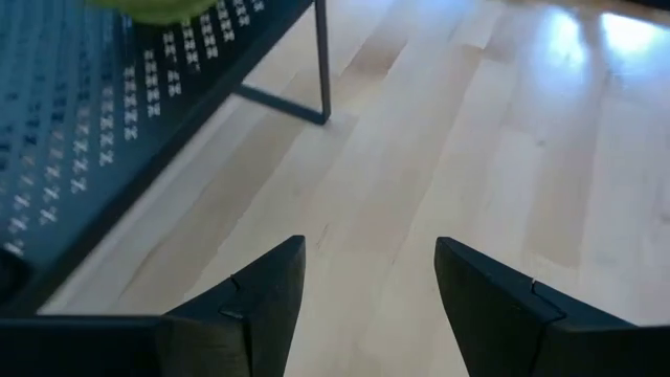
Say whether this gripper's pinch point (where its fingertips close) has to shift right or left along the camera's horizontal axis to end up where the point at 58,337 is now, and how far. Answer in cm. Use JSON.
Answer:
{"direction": "left", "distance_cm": 4.0}

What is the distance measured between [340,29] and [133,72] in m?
0.32

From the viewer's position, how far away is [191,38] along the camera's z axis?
0.642 ft

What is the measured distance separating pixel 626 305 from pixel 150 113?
1.191 ft

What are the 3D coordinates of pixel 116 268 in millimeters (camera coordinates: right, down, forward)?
(-186, 64, 282)

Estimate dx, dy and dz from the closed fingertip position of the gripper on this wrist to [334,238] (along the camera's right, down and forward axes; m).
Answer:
(-0.013, 0.021, 0.188)

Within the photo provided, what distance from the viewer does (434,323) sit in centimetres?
26.2

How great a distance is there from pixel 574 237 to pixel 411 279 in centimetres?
15.3

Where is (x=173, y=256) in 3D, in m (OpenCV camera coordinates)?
(-0.141, 0.055, 0.289)

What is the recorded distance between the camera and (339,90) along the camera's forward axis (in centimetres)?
38.7

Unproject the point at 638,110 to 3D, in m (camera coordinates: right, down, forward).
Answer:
(0.334, -0.091, 0.373)

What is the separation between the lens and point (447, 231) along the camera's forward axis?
0.30 meters

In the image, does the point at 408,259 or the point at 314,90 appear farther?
the point at 314,90

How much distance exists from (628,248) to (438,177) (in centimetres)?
17.2

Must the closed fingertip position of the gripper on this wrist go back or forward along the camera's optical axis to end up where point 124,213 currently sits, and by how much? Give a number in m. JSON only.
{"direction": "forward", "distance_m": 0.039}

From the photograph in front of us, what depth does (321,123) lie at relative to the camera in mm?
359

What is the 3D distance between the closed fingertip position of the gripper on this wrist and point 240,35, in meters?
0.16

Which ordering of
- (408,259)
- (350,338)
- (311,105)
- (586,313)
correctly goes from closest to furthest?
(586,313) → (350,338) → (408,259) → (311,105)

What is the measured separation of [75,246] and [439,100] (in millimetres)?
352

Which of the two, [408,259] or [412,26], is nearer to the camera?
[408,259]

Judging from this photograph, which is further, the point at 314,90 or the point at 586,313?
the point at 314,90

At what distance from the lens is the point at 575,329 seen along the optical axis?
53mm

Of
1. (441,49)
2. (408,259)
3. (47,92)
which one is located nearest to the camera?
(47,92)

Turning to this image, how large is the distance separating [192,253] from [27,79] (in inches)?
6.42

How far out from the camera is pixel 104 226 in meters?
0.14

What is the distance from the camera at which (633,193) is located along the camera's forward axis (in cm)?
32.0

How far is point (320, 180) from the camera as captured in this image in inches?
12.86
